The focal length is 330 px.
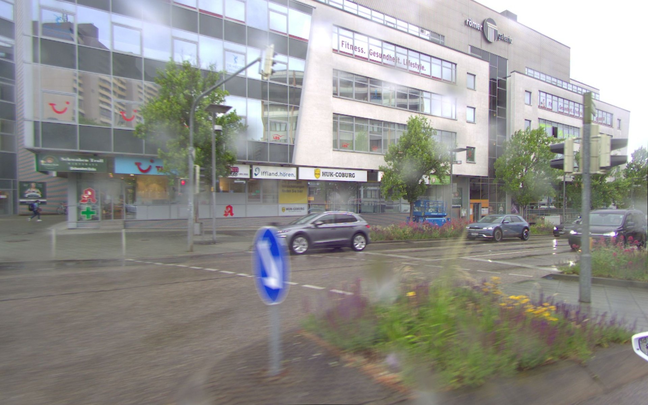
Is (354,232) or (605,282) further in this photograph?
(354,232)

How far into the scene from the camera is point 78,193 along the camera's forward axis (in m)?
20.3

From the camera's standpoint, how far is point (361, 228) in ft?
45.7

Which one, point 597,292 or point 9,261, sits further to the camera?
point 9,261

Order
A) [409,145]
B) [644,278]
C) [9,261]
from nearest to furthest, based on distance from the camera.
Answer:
[644,278]
[9,261]
[409,145]

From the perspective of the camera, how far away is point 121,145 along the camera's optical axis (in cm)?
1957

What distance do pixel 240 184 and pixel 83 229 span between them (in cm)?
1014

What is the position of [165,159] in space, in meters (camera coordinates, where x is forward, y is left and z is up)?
(17.05, 8.28, 2.25)

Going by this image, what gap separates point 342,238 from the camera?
13.3m

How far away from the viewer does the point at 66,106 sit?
18.2 metres

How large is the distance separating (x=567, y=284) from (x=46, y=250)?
16719mm

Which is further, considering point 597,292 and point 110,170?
point 110,170

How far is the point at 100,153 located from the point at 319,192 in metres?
16.1

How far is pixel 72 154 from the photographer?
61.2ft

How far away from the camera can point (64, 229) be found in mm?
19184

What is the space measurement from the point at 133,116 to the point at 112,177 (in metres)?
4.11

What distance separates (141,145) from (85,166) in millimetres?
3098

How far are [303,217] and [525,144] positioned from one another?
39.9 m

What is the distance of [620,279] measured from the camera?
7.01 m

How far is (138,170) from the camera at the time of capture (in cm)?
2042

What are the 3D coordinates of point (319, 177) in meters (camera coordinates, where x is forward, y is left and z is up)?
(27.10, 0.55, 2.16)

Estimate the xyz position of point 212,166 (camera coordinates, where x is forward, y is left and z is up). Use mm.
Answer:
(15653, 5354, 1721)

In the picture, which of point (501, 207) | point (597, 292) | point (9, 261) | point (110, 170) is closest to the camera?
point (597, 292)
